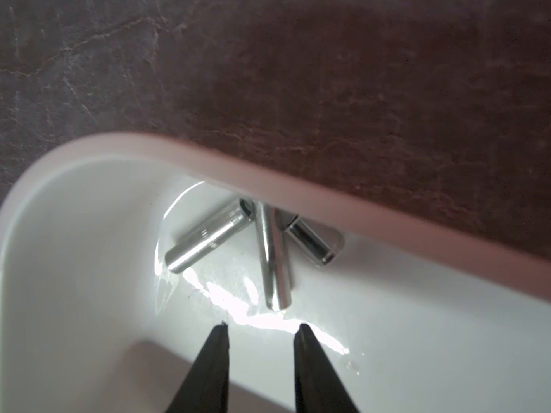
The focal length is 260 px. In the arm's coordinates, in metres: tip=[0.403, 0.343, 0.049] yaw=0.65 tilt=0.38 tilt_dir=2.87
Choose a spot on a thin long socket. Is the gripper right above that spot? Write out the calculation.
Thin long socket: at (275, 262)
Spot straight below the gripper: (272, 301)
Offset right in the image ~ 0.001 m
Offset up in the image ~ 0.018 m
Image right, in the arm's axes = (cos(yaw), sin(yaw)) = (cos(0.65), sin(0.65)) = (0.796, 0.605)
Image up, in the arm's axes = (-sin(yaw), cos(yaw)) = (-0.605, 0.796)
Move = offset right * image right + offset up * image up = 0.001 * (0.796, 0.605) + 0.018 * (-0.605, 0.796) = (-0.010, 0.015) m
Target = tip + move = (0.403, 0.343) + (-0.010, 0.015) = (0.393, 0.358) m
Distance to move = sqrt((-0.010)**2 + 0.015**2) = 0.018 m
Lined up (within 0.02 m)? 0.018 < 0.02, so yes
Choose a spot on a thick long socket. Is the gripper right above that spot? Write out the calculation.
Thick long socket: at (208, 238)
Spot straight below the gripper: (272, 301)
Offset right in the image ~ -0.031 m
Offset up in the image ~ 0.026 m
Image right, in the arm's axes = (cos(yaw), sin(yaw)) = (cos(0.65), sin(0.65)) = (0.796, 0.605)
Image up, in the arm's axes = (-sin(yaw), cos(yaw)) = (-0.605, 0.796)
Move = offset right * image right + offset up * image up = -0.031 * (0.796, 0.605) + 0.026 * (-0.605, 0.796) = (-0.040, 0.002) m
Target = tip + move = (0.403, 0.343) + (-0.040, 0.002) = (0.363, 0.345) m
Distance to move = sqrt((-0.040)**2 + 0.002**2) = 0.040 m
Lined up (within 0.02 m)? 0.040 >= 0.02, so no
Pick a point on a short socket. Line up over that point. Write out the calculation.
Short socket: at (309, 242)
Spot straight below the gripper: (272, 301)
Offset right in the image ~ 0.015 m
Offset up in the image ~ 0.028 m
Image right, in the arm's axes = (cos(yaw), sin(yaw)) = (cos(0.65), sin(0.65)) = (0.796, 0.605)
Image up, in the arm's axes = (-sin(yaw), cos(yaw)) = (-0.605, 0.796)
Move = offset right * image right + offset up * image up = 0.015 * (0.796, 0.605) + 0.028 * (-0.605, 0.796) = (-0.005, 0.031) m
Target = tip + move = (0.403, 0.343) + (-0.005, 0.031) = (0.398, 0.374) m
Distance to move = sqrt((-0.005)**2 + 0.031**2) = 0.031 m
Lined up to begin with (within 0.02 m)? 0.031 >= 0.02, so no
